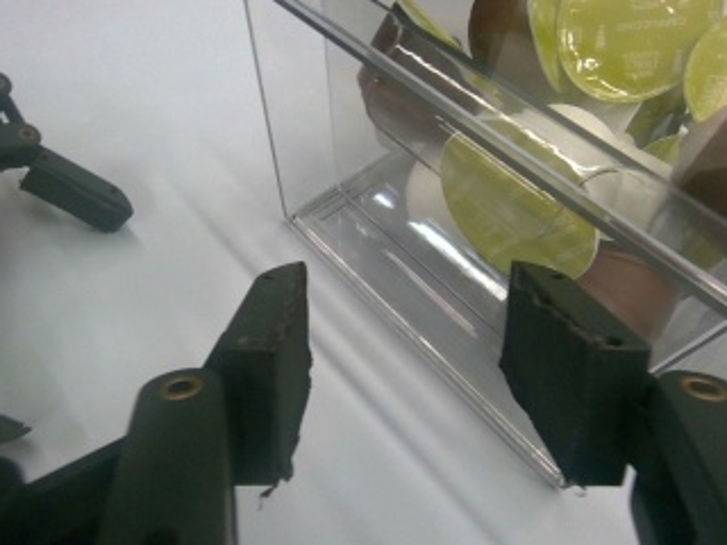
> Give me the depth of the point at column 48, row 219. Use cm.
22.7 cm
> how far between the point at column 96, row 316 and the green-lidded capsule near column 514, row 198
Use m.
0.167 m
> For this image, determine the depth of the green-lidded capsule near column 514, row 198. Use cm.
13.8 cm
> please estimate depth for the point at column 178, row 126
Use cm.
26.2 cm
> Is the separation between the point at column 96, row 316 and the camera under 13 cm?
No
